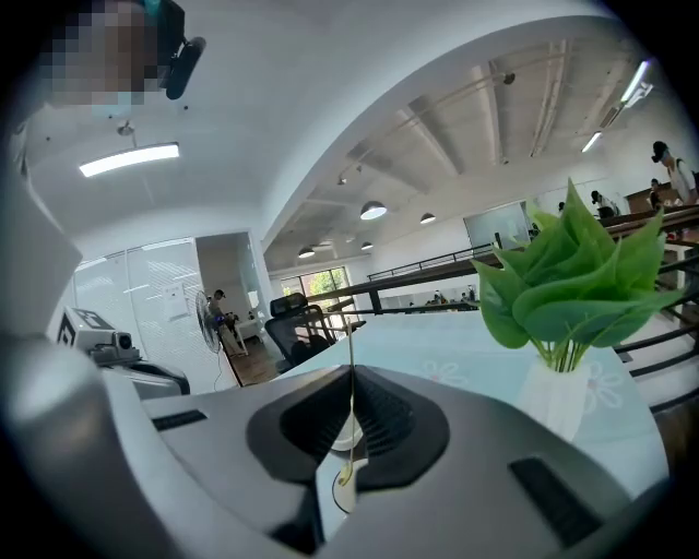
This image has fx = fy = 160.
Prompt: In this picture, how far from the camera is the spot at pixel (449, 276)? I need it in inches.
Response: 33.3 in

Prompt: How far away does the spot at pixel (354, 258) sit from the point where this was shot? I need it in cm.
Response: 720.6 cm

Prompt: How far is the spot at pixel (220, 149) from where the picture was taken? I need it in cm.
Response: 185.0 cm

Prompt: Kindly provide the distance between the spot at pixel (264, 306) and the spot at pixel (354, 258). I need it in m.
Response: 5.011 m

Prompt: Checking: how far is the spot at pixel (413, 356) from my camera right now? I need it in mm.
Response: 501 mm

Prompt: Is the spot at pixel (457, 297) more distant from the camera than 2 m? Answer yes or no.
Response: yes

